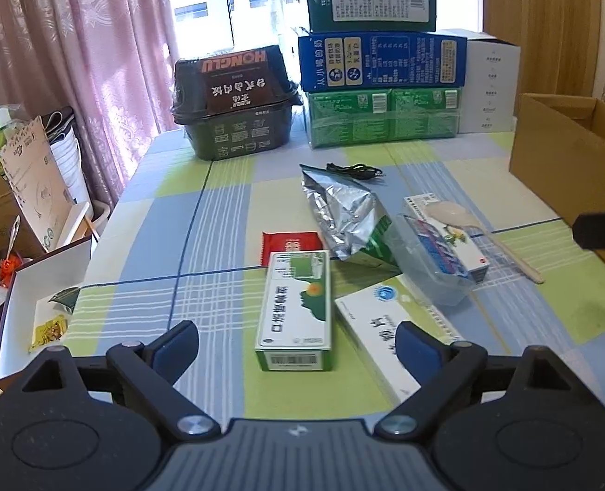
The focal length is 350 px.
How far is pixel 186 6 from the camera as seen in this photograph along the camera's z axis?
1228mm

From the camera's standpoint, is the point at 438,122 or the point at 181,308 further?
the point at 438,122

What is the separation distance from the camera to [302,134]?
0.599 m

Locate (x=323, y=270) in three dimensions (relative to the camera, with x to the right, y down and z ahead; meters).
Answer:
(0.018, 0.022, 0.305)

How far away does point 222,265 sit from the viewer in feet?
1.184

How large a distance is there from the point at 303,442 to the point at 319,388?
0.202 meters

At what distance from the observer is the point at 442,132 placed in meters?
0.545

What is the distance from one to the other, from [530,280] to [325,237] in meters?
0.224

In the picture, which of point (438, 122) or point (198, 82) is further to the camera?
point (438, 122)

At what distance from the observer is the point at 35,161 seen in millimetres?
883

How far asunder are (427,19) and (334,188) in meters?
0.326

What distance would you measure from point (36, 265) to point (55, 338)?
190mm

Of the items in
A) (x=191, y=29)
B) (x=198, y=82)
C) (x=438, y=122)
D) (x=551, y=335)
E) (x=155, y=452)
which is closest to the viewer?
(x=155, y=452)

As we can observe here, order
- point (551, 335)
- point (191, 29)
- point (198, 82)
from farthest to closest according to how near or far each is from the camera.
point (191, 29), point (198, 82), point (551, 335)

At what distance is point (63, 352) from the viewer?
79 mm

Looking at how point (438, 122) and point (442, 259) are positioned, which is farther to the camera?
point (438, 122)

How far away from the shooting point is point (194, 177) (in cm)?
51.1

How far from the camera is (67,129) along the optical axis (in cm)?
110.7

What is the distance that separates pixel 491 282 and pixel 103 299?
403 mm

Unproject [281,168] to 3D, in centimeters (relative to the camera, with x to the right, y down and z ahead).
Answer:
(-3.2, -11.5, 51.0)

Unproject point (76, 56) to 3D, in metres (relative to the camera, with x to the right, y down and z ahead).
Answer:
(-0.948, -0.793, 1.070)

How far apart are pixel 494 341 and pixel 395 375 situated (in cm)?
10.7

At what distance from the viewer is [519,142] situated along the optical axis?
0.421 meters
